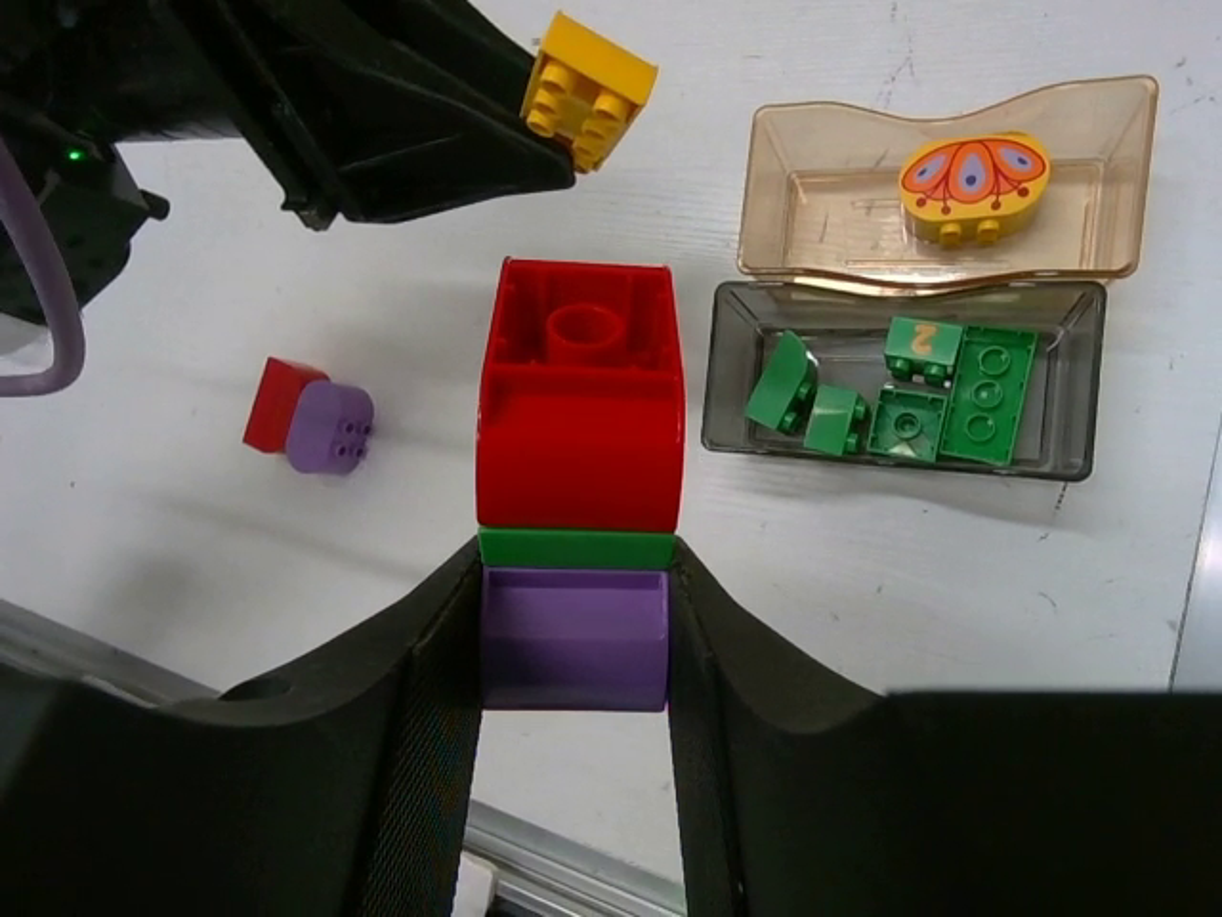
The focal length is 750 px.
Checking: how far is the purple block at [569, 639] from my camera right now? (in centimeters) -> 12 centimeters or so.
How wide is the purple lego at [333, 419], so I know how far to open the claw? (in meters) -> Somewhere near 0.05 meters.
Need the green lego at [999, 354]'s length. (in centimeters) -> Somewhere around 6 centimeters.
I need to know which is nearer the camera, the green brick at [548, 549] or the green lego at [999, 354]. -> That would be the green brick.
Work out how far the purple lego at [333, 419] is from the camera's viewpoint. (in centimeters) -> 49 centimeters from the camera.
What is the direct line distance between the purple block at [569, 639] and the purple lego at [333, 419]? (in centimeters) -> approx 41 centimeters
